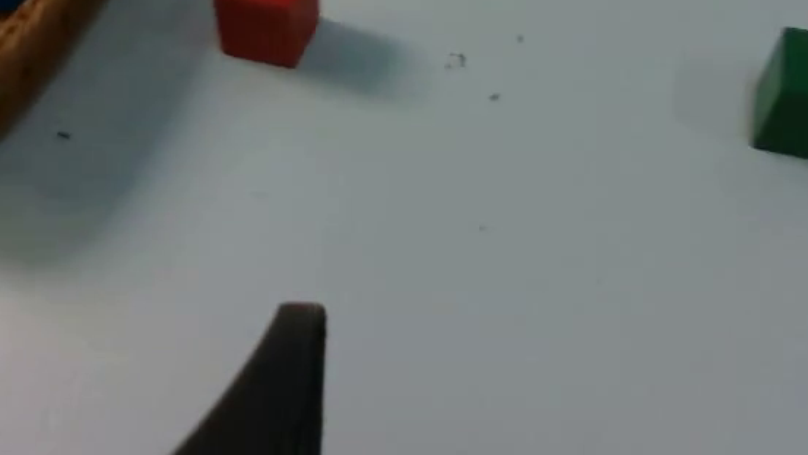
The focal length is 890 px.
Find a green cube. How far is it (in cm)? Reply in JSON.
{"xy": [794, 91], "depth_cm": 46.4}
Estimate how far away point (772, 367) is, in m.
0.413
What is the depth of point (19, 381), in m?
0.418
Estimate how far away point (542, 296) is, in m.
0.441
